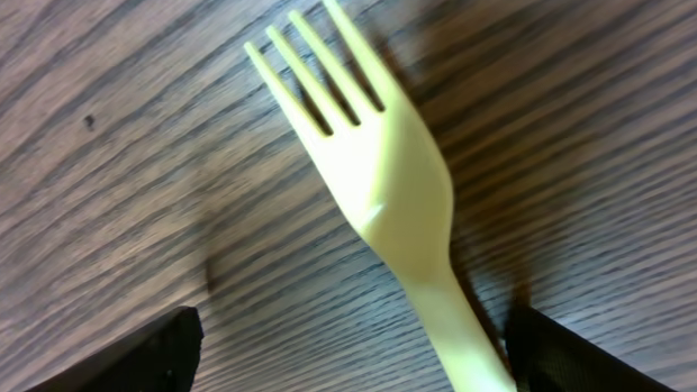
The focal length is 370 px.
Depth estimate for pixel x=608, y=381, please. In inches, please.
2 in.
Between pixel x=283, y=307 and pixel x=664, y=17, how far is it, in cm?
10 cm.
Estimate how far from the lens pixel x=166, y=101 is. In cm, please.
8 cm.
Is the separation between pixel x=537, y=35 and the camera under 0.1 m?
Yes.
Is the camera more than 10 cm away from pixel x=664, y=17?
No.
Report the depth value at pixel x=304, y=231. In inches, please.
4 in.
